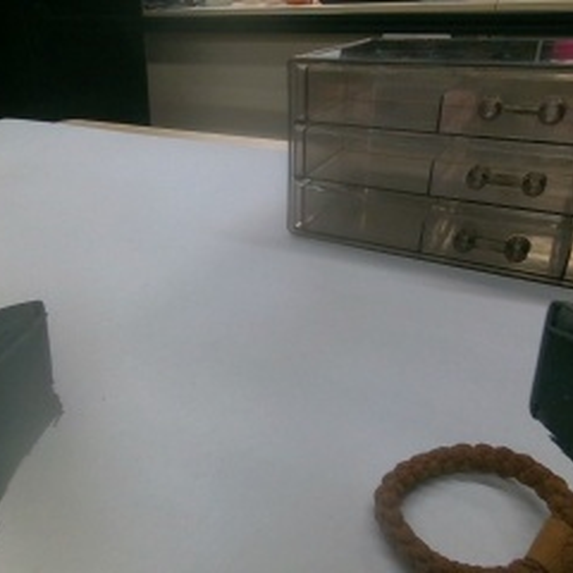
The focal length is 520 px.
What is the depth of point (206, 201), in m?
0.379
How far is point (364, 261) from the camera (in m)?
0.291
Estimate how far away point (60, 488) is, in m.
0.172
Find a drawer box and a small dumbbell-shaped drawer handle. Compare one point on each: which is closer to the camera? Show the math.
Drawer box: at (504, 239), depth ≈ 26.2 cm
Small dumbbell-shaped drawer handle: at (550, 111), depth ≈ 22.7 cm
Comparison: 22.7 < 26.2
Closer: small dumbbell-shaped drawer handle
